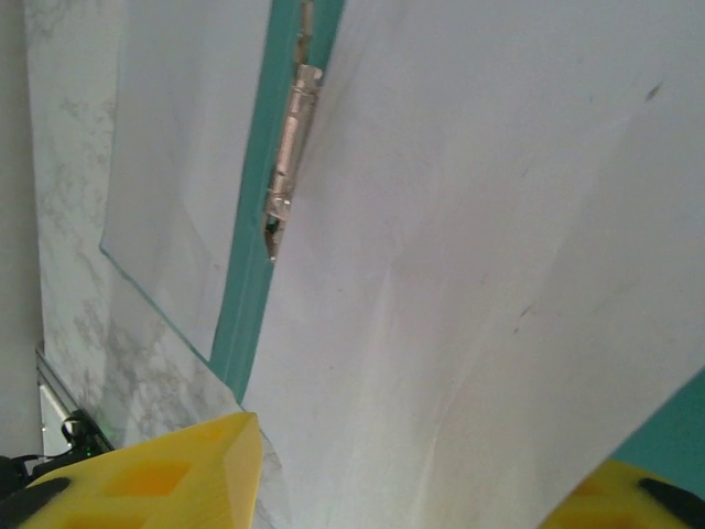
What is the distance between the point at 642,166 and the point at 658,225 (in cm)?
1.8

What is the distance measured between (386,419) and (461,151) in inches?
4.93

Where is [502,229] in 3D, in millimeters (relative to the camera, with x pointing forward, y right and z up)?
(158, 55, 14)

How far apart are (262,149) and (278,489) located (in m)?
0.209

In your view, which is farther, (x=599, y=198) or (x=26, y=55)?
(x=26, y=55)

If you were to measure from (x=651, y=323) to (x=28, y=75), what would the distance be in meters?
0.755

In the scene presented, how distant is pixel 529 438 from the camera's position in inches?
6.22

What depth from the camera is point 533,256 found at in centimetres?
15.1

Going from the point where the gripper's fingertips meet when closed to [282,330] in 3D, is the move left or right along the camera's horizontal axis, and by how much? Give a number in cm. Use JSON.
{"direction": "left", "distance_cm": 4.1}

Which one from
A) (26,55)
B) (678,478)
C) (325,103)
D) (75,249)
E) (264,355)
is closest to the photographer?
(678,478)

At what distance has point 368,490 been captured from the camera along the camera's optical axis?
21.8 centimetres

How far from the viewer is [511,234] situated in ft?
0.510

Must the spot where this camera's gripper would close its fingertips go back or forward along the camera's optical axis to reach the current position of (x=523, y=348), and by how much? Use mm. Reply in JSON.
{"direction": "forward", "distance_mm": 64}

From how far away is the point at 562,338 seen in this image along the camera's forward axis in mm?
147

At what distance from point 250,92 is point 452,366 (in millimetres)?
189

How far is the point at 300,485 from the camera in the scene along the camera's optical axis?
25.6 cm

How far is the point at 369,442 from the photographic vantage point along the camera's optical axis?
0.214m

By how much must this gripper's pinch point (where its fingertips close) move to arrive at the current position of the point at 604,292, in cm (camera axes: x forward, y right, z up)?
(4.4, 8.0, 2.8)

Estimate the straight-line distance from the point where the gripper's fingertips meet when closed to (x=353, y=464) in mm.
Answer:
146

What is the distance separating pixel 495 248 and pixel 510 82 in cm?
5.8

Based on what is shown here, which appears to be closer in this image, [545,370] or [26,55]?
[545,370]

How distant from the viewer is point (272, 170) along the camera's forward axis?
23.0 centimetres

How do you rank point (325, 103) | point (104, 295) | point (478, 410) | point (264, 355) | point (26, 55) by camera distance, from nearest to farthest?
point (478, 410) < point (325, 103) < point (264, 355) < point (104, 295) < point (26, 55)

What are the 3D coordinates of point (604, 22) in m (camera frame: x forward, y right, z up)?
(0.130, 0.076, 0.074)

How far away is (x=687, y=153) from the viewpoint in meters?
0.120

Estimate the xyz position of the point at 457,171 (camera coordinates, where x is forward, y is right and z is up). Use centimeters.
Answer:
(16.7, 4.1, 3.7)
